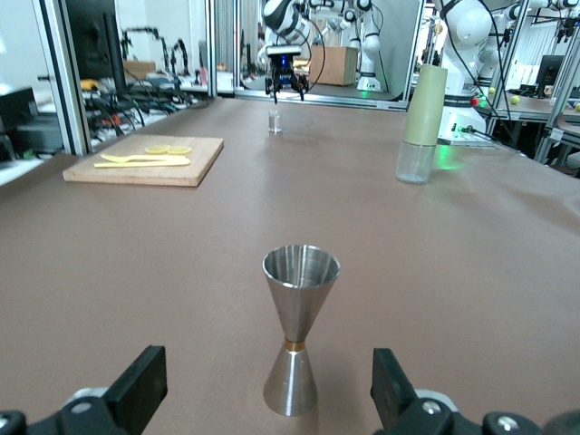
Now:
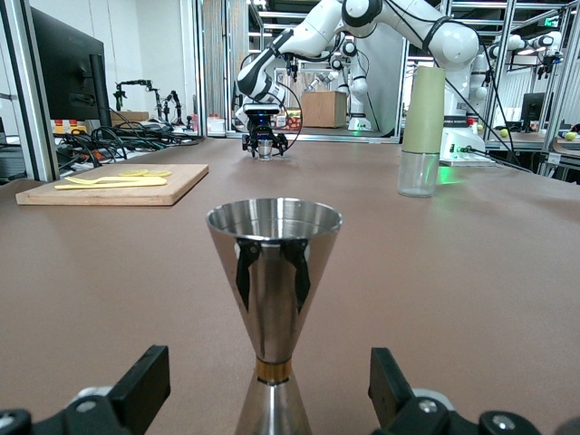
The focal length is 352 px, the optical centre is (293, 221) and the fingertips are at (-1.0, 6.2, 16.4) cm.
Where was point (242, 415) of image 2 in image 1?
[274, 367]
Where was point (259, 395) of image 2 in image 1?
[285, 359]
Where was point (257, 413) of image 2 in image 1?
[284, 369]
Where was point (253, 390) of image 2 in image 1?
[282, 355]
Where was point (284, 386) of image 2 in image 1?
[303, 355]
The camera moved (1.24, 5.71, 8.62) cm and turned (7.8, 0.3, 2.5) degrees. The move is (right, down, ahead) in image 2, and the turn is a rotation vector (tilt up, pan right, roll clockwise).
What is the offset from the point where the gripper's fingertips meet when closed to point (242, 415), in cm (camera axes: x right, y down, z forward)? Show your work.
In image 1: (274, 367)
Lens distortion: small
Corrected for the turn = (274, 367) rotated by (-7.8, -0.3, -2.5) degrees = (279, 428)
Parallax in x = 279 - 242 = 37 px
Pixels from centre = 279 - 293 = -14 px
Depth = (focal length · move right - pixels from centre · move ahead) / parallax = (352 · 1.24 - (-14) · 8.62) / 37 = (436.48 - (-120.68)) / 37 = 557.16 / 37 = 15.1 cm
Right of the camera = (x - centre x) · depth / focal length = (242 - 293) · 15.1 / 352 = -2.2 cm
Down from the camera = (y - centre y) · depth / focal length = (415 - 221) · 15.1 / 352 = 8.3 cm
From the fingertips = (right, down, depth) - fingertips = (-2.2, 8.3, 15.1) - (-1.0, 6.2, 16.4) = (-1.2, 2.1, -1.3) cm
Between the fingers? no
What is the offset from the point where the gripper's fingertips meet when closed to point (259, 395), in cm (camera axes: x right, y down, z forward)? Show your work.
In image 1: (285, 359)
Lens distortion: small
Corrected for the turn = (285, 359) rotated by (-7.8, -0.3, -2.5) degrees = (290, 418)
Parallax in x = 290 - 259 = 31 px
Pixels from centre = 290 - 293 = -3 px
Depth = (focal length · move right - pixels from centre · move ahead) / parallax = (352 · 1.24 - (-3) · 8.62) / 31 = (436.48 - (-25.86)) / 31 = 462.34 / 31 = 14.9 cm
Right of the camera = (x - centre x) · depth / focal length = (259 - 293) · 14.9 / 352 = -1.4 cm
Down from the camera = (y - centre y) · depth / focal length = (395 - 221) · 14.9 / 352 = 7.4 cm
From the fingertips = (right, down, depth) - fingertips = (-1.4, 7.4, 14.9) - (-1.0, 6.2, 16.4) = (-0.4, 1.2, -1.5) cm
Between the fingers? maybe
